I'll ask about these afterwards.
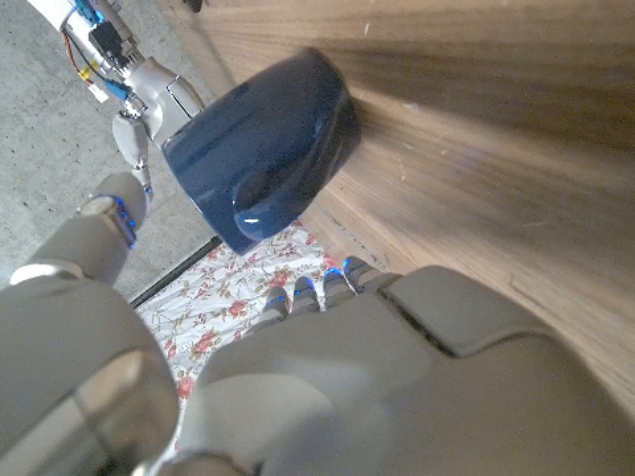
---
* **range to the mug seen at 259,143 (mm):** 145
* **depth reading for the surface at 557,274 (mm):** 123
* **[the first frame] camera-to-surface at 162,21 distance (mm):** 701
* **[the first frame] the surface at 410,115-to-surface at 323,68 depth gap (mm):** 28
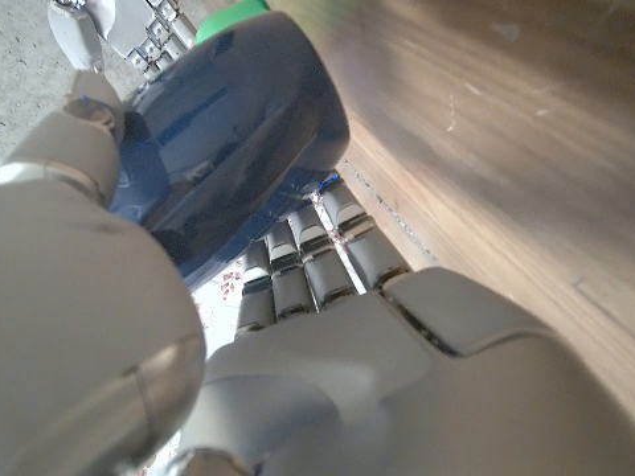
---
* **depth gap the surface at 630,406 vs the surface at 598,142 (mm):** 61
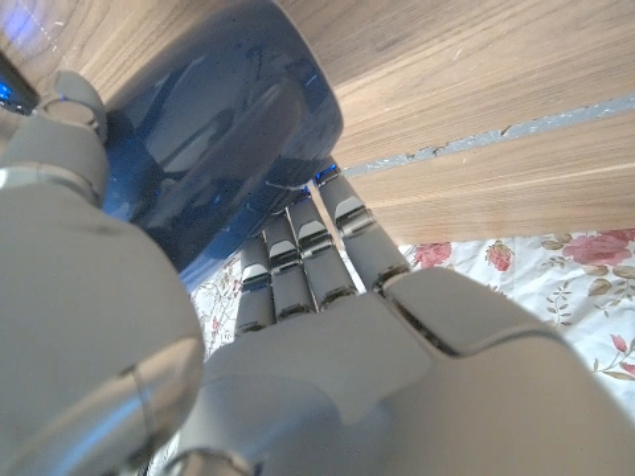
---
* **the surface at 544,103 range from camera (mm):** 262
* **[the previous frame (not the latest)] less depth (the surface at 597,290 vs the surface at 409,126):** surface at 597,290
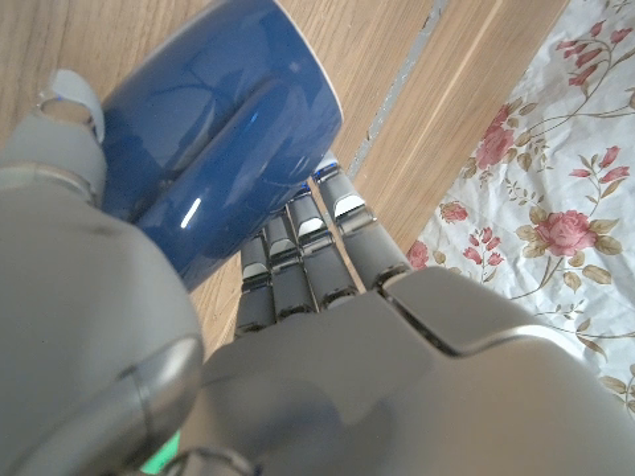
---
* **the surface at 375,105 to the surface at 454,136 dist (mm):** 195
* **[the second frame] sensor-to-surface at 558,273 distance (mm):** 128
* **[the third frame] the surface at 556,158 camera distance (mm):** 320
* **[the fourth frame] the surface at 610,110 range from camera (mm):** 413
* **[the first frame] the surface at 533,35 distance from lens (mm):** 80
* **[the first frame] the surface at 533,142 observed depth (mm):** 98
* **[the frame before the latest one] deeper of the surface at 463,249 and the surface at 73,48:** surface at 463,249
